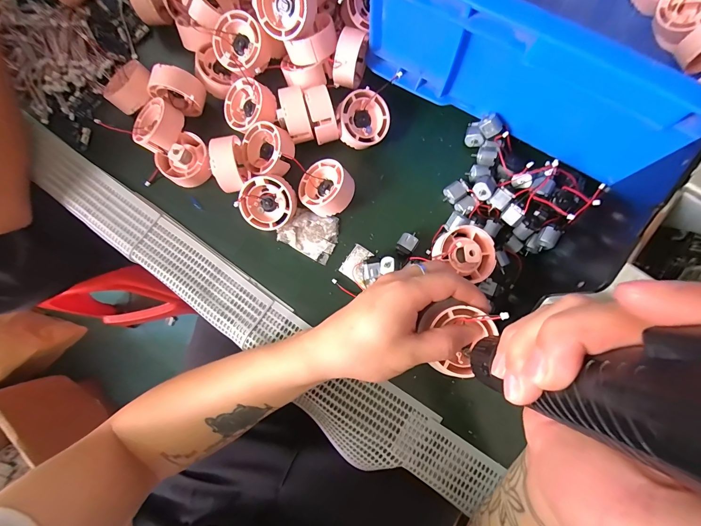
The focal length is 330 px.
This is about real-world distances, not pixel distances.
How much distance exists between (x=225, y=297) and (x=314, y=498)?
26.8 cm

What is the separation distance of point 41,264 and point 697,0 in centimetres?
87.5

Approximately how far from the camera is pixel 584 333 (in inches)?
4.59

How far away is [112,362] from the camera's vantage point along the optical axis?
115.7 centimetres

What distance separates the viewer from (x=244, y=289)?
1.158ft

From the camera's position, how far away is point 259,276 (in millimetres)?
359

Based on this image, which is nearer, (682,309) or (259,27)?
(682,309)

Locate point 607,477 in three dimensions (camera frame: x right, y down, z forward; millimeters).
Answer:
(90, 75, 114)

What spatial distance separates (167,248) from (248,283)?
10.1cm

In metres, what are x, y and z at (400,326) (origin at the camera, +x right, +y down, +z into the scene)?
(0.035, 0.045, 0.230)

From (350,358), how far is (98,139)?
39.6cm

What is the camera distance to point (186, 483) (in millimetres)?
393

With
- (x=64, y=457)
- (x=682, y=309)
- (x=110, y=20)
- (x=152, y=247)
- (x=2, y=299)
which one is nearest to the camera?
(x=682, y=309)

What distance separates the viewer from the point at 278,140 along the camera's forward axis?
33.3cm

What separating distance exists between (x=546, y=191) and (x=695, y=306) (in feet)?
0.833

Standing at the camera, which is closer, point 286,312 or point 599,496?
point 599,496

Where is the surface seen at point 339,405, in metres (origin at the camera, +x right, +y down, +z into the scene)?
(-0.011, 0.144, 0.330)

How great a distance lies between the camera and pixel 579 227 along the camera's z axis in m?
0.313

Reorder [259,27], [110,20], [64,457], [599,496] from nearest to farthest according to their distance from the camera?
[599,496], [64,457], [259,27], [110,20]

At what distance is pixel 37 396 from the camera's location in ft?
2.699

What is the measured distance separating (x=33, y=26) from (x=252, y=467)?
1.969ft

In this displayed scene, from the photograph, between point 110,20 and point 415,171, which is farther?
point 110,20

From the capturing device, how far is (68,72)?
38.8 centimetres
